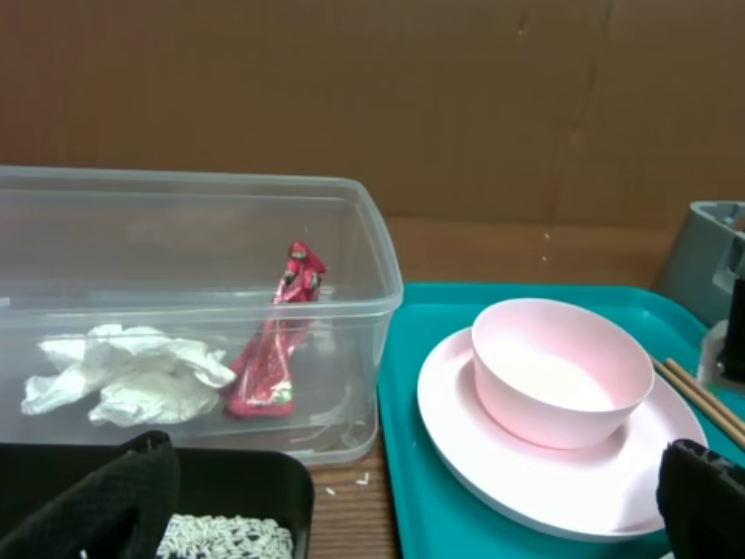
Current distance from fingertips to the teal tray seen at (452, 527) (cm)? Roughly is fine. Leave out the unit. 20
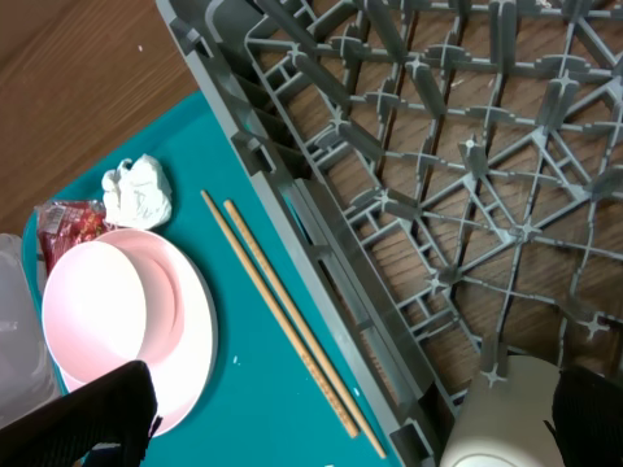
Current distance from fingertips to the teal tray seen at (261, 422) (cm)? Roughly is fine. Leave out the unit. 29
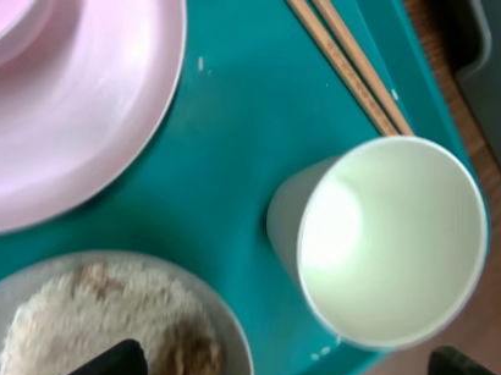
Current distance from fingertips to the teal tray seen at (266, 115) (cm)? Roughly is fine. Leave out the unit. 15
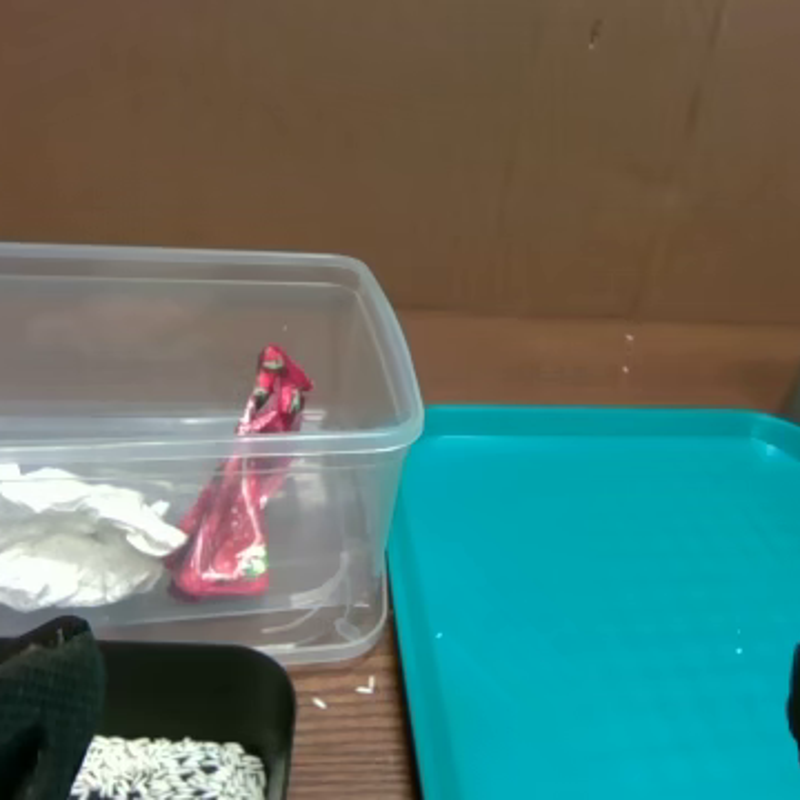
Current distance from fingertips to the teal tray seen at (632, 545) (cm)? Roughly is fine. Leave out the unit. 31
